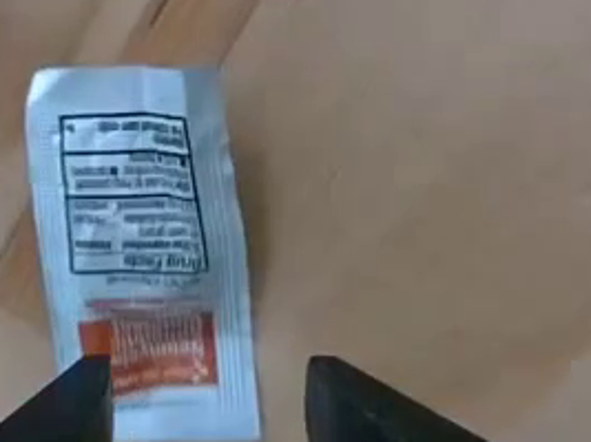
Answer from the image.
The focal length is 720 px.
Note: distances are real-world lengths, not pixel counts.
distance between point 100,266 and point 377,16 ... 54 millimeters.
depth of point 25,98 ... 103 millimeters.
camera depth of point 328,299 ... 117 millimeters.
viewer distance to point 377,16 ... 107 millimeters.
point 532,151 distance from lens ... 115 millimeters.
